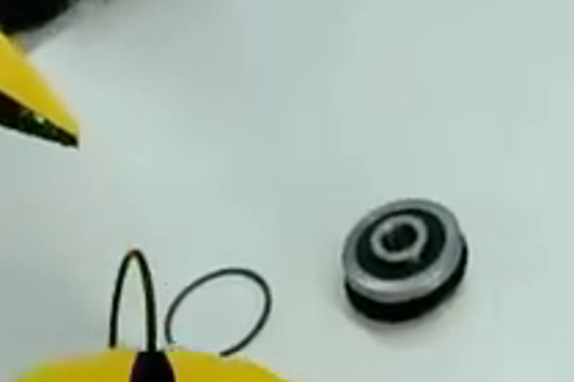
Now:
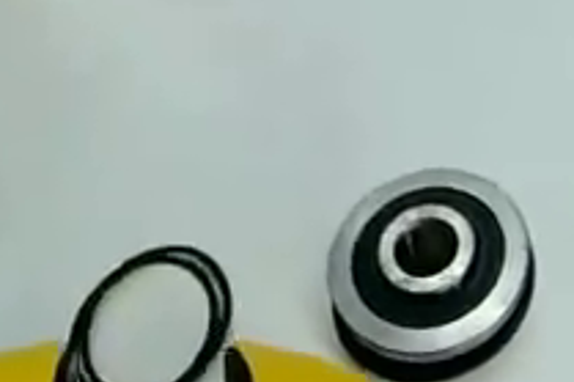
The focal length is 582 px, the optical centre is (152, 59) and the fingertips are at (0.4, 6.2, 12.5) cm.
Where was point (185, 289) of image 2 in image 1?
[235, 292]
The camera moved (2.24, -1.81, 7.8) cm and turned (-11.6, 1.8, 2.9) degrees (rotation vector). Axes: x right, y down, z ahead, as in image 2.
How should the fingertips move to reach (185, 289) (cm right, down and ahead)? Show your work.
Same point in image 1: (235, 292)
Lens distortion: large, but it mostly cancels out here
With the camera's turn undone = (235, 292) rotated by (11.6, -1.8, -2.9) degrees = (220, 160)
Parallax in y = 160 − 289 = -129 px
Pixels from centre = 160 − 59 = 101 px
Depth = (focal length × move down − pixels from centre × move ahead) / parallax = (582 × (-1.81) − 101 × 7.8) / (-129) = (-1053.42 − 787.8) / (-129) = -1841.22 / (-129) = 14.3 cm
Right of the camera ≈ 0.8 cm
Down from the camera ≈ 6.0 cm
Offset = (right, down, depth) − fingertips = (0.8, 6.0, 14.3) − (0.4, 6.2, 12.5) = (0.4, -0.2, 1.8) cm
Between the fingers? no
